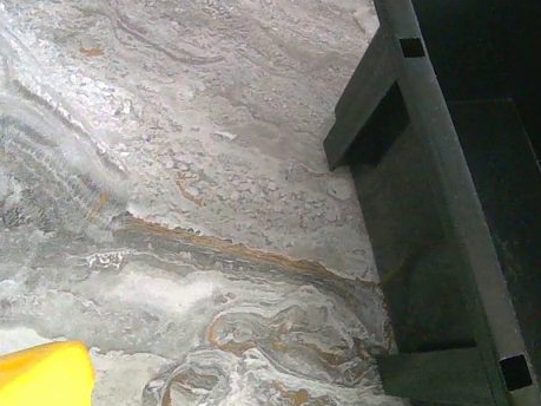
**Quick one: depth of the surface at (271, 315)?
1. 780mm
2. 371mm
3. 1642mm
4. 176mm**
4.

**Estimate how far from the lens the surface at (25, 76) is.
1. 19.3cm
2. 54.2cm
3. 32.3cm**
1.

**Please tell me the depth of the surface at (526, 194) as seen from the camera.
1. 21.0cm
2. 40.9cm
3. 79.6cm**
1.

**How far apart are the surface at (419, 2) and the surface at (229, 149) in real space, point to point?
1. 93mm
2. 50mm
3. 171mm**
1.

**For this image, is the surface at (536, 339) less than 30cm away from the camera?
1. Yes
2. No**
1.

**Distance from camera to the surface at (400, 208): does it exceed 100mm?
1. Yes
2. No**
1.

